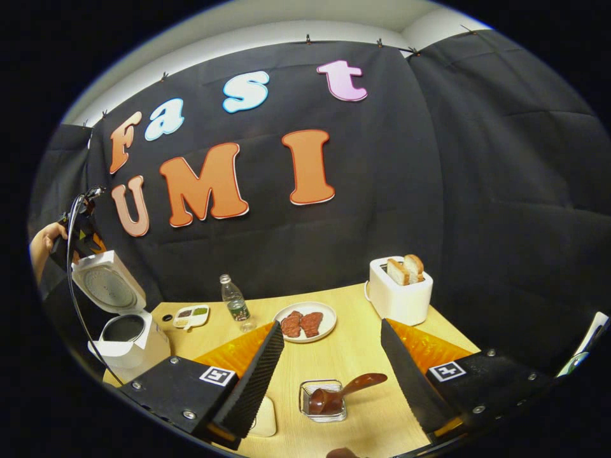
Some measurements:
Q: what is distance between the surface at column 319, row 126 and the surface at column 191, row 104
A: My estimate is 53.7 centimetres.
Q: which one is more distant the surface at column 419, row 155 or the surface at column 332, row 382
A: The surface at column 419, row 155.
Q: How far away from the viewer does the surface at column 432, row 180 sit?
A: Roughly 68.5 centimetres.
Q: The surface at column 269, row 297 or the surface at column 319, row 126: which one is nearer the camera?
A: That's the surface at column 319, row 126.
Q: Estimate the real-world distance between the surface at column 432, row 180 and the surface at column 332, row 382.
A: About 83.2 centimetres apart.
